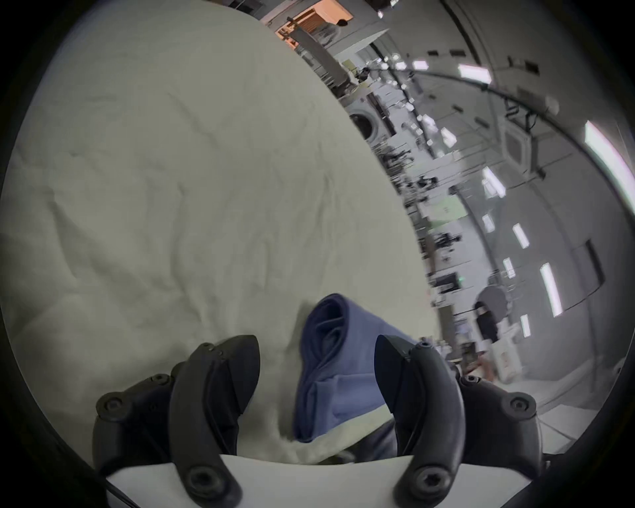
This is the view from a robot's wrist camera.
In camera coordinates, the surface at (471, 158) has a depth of 5.08 m.
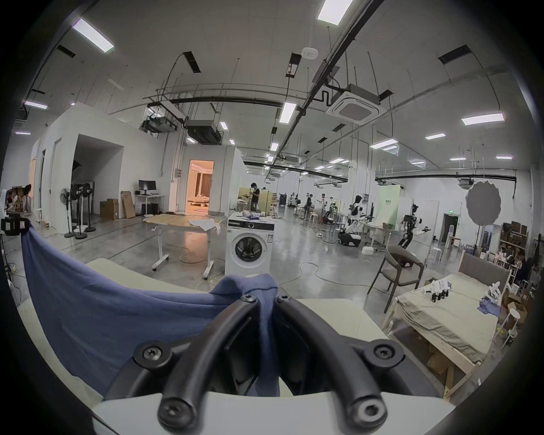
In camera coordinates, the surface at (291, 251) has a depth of 3.66 m.
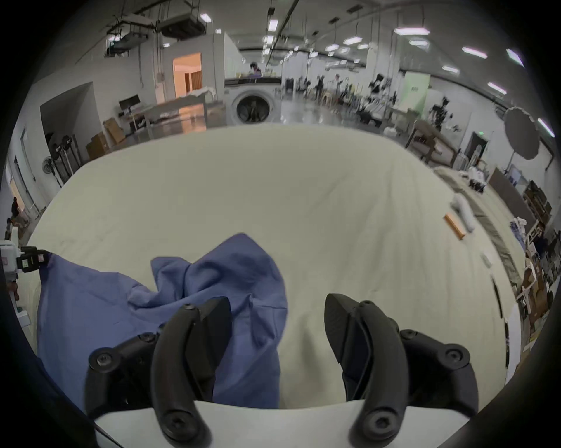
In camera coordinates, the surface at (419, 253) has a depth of 0.21 m.
